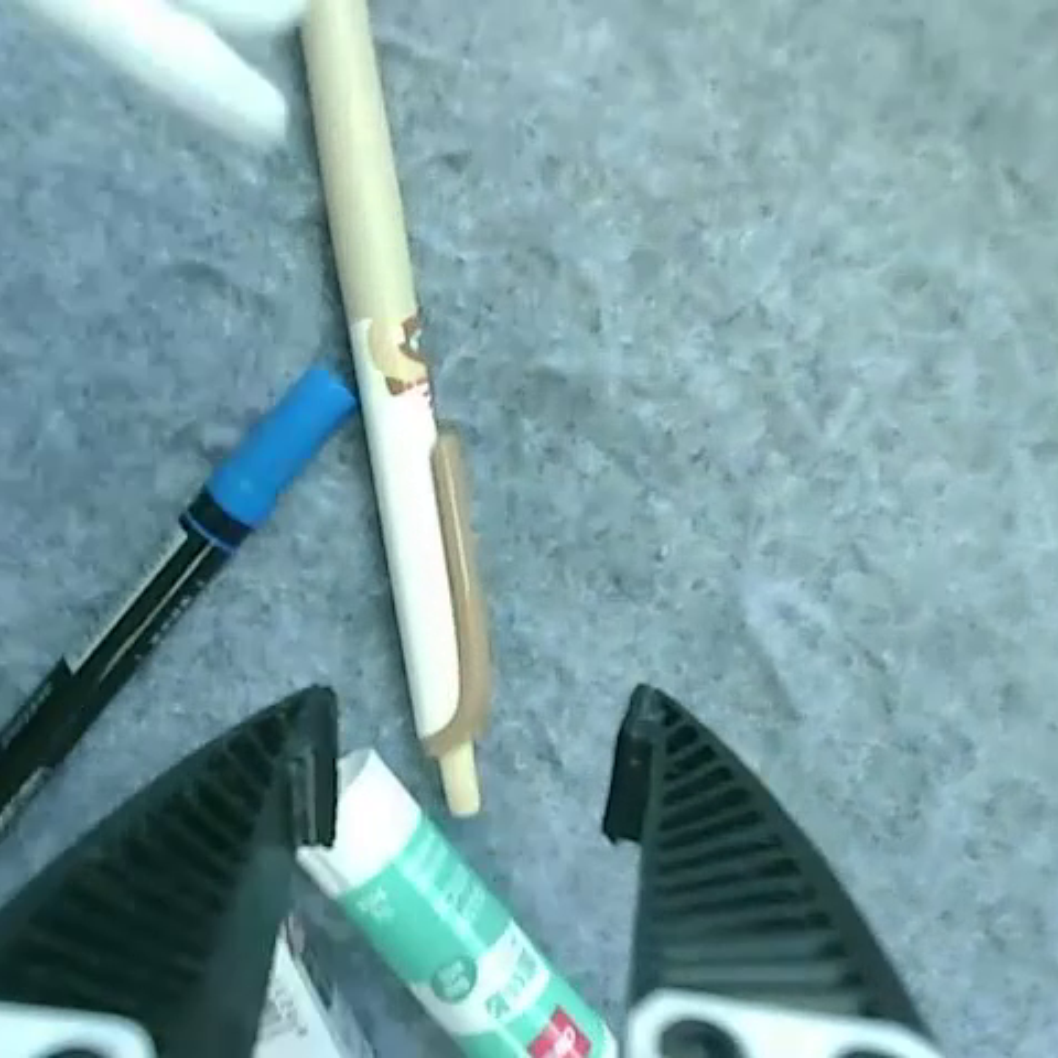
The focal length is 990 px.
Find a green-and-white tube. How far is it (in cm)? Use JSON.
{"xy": [448, 929], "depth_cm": 14.9}
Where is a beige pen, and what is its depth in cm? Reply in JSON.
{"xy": [393, 375], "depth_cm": 14.7}
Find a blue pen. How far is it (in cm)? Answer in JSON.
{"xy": [84, 673], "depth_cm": 15.6}
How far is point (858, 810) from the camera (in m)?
0.17
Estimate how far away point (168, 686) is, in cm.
16.3
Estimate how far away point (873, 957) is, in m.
0.08
